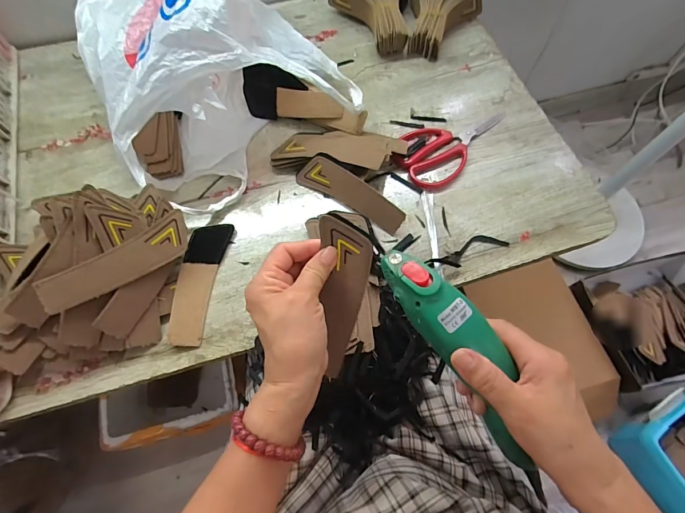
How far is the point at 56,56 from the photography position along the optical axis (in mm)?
619

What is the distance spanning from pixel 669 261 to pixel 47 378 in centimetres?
139.5

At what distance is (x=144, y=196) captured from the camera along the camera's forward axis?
42.7cm

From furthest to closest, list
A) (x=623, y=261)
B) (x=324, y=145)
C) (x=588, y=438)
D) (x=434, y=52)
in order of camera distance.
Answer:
1. (x=623, y=261)
2. (x=434, y=52)
3. (x=324, y=145)
4. (x=588, y=438)

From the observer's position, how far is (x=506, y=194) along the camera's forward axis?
1.652 ft

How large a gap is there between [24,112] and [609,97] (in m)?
1.74

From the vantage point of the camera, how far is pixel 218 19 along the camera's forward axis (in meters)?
0.39

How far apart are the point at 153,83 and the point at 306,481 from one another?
0.45 meters

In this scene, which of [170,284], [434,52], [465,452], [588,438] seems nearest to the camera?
[588,438]

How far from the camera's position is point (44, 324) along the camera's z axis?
1.282 ft

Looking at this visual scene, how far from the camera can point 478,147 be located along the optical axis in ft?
1.76

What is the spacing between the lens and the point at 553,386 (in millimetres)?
247

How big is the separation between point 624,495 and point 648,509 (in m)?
0.02

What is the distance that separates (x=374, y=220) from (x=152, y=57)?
0.31 m

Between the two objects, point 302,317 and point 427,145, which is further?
point 427,145

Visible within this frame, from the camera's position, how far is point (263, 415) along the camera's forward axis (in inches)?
9.92

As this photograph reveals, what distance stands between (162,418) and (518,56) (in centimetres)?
135.7

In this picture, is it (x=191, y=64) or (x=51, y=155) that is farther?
(x=51, y=155)

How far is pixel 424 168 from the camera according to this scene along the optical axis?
51.5cm

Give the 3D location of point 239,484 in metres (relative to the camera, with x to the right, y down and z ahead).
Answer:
(-0.068, 0.151, 0.242)

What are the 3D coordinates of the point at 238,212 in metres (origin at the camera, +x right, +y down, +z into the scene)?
(-0.139, -0.059, 0.489)

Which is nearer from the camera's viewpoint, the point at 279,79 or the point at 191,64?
the point at 191,64

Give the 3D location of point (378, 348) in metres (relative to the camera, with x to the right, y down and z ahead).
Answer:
(0.039, 0.100, 0.400)
